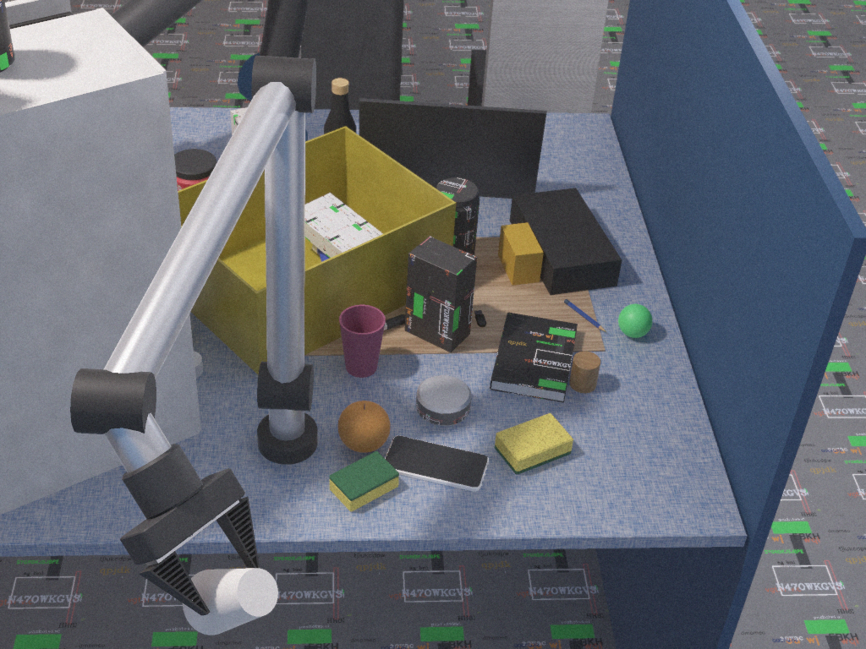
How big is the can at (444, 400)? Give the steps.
Physical size ≈ 8.3 cm
Opposite edges: (416, 400), (470, 400)
Size in the image = 470 - 416 = 54 px
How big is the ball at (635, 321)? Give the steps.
Physical size ≈ 5.5 cm
Opposite edges: (618, 321), (652, 321)
Size in the image = 652 - 618 = 34 px
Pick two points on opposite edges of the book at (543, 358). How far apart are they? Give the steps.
Physical size ≈ 11.7 cm
Opposite edges: (498, 350), (570, 363)
Size in the image = sqrt((570 - 498)^2 + (363 - 350)^2) = 73 px
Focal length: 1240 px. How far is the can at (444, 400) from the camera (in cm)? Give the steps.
Distance = focal length * physical size / size in the image = 1240 * 8.3 / 54 = 190.6 cm
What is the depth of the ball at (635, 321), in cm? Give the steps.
Distance = focal length * physical size / size in the image = 1240 * 5.5 / 34 = 200.6 cm
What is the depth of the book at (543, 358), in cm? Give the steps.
Distance = focal length * physical size / size in the image = 1240 * 11.7 / 73 = 198.7 cm
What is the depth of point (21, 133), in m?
1.405
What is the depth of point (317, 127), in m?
2.542
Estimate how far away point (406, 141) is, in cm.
228.1
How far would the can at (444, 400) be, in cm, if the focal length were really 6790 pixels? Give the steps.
Distance = focal length * physical size / size in the image = 6790 * 8.3 / 54 = 1043.6 cm
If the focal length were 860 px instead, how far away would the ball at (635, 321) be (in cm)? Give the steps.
Distance = focal length * physical size / size in the image = 860 * 5.5 / 34 = 139.1 cm
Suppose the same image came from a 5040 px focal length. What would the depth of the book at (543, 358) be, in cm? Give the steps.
Distance = focal length * physical size / size in the image = 5040 * 11.7 / 73 = 807.8 cm
